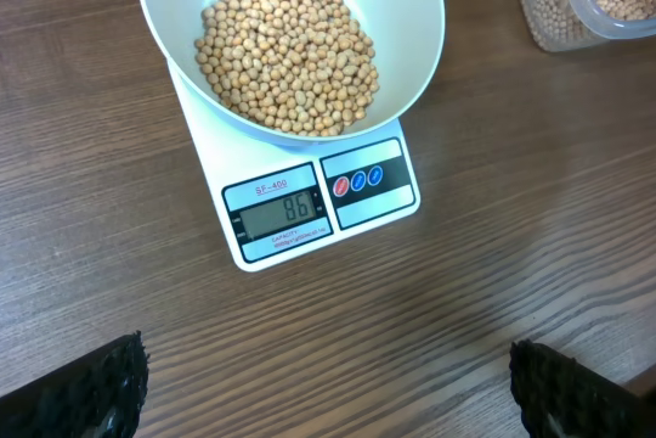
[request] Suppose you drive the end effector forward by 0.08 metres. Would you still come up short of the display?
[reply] Yes.
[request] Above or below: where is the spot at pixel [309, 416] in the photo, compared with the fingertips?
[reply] Below.
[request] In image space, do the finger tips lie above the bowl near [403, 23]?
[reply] No.
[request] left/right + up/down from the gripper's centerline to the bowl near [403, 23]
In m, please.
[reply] 0.044 metres to the right, 0.074 metres up.
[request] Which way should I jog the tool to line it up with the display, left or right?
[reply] Left.
